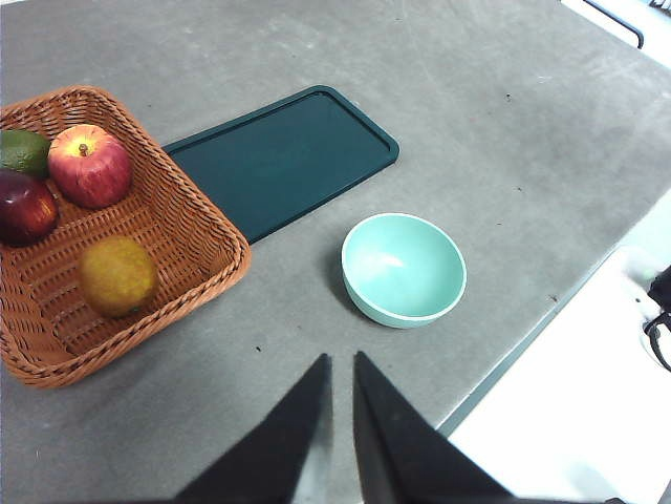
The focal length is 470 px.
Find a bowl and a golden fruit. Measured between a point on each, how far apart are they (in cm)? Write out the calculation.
Bowl: at (404, 268), depth: about 51.1 cm
Golden fruit: at (117, 276), depth: about 38.8 cm
Offset across the image: about 24.8 cm
Depth offset = 51.1 - 38.8 = 12.3 cm
Total distance = sqrt(offset across the image^2 + depth offset^2) = sqrt(24.8^2 + 12.3^2) = 27.7 cm
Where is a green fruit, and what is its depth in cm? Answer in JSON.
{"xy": [24, 152], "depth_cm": 44.0}
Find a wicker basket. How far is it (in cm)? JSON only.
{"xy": [198, 225], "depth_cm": 44.0}
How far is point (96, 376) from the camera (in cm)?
39.4
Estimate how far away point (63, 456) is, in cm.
35.7
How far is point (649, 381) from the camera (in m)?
0.48
